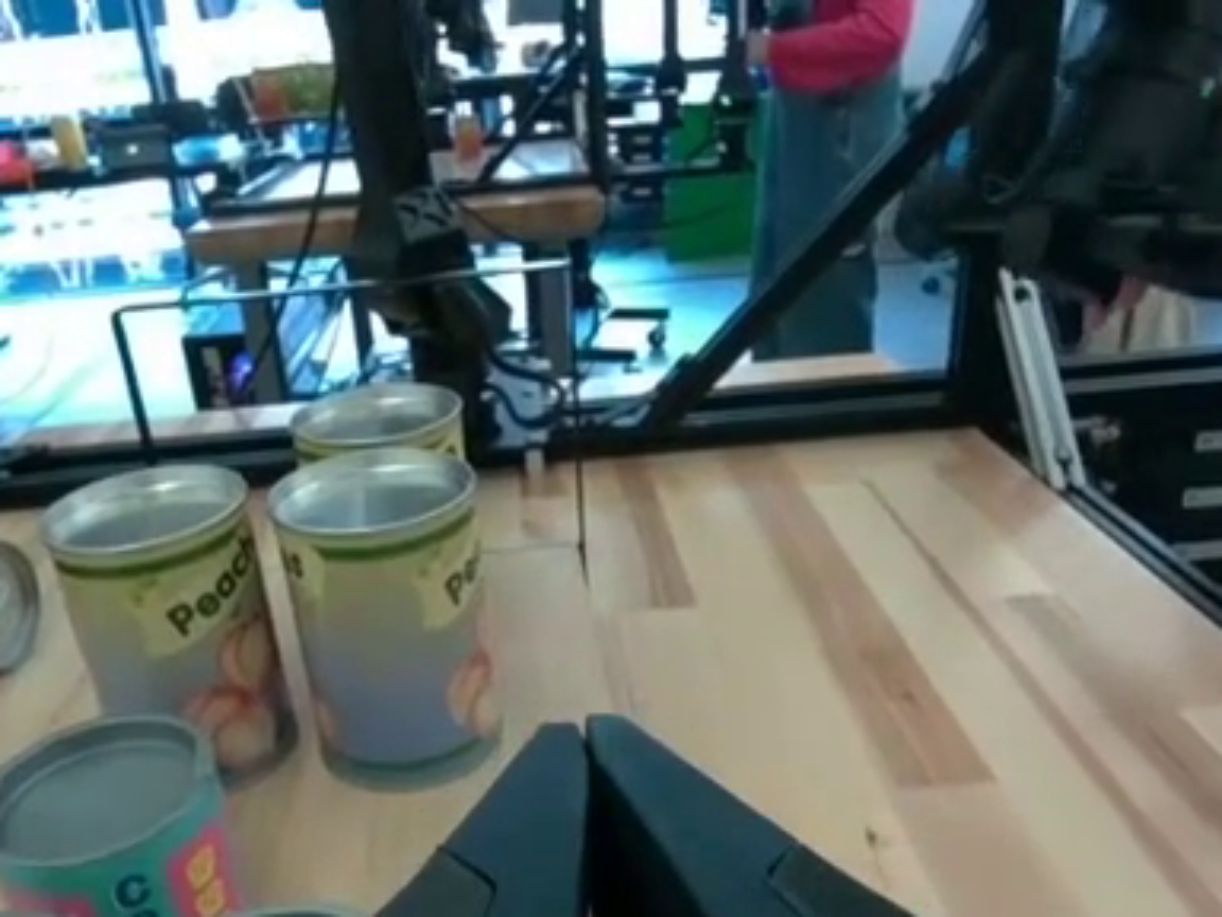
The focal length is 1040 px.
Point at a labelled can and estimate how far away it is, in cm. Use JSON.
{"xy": [147, 530], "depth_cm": 33.3}
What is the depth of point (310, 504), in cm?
33.6
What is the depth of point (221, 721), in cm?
34.9
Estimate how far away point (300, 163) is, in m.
2.40
